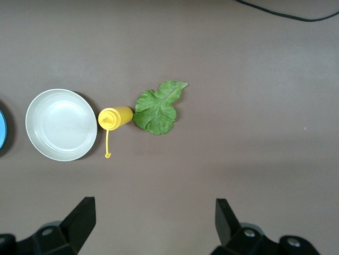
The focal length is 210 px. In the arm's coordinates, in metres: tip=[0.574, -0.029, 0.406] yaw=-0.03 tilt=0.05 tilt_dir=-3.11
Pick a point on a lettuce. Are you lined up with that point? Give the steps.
Lettuce: at (158, 109)
Going straight down, the gripper lands at: (172, 132)
Error right in the picture ≈ -0.035 m
Error up in the picture ≈ 0.064 m
Picture right, in the arm's axes = (cos(yaw), sin(yaw)) = (cos(-0.03), sin(-0.03)) = (1.000, -0.030)
Picture up, in the arm's axes = (-sin(yaw), cos(yaw)) = (0.030, 1.000)
Move = error right · picture right + error up · picture up = -0.035 · (1.000, -0.030) + 0.064 · (0.030, 1.000) = (-0.033, 0.065) m
Goal = tip + move = (0.574, -0.029) + (-0.033, 0.065) = (0.541, 0.036) m
Distance to move = √((-0.033)² + 0.065²) = 0.073 m
Lined up (within 0.02 m)? 0.073 ≥ 0.02, so no
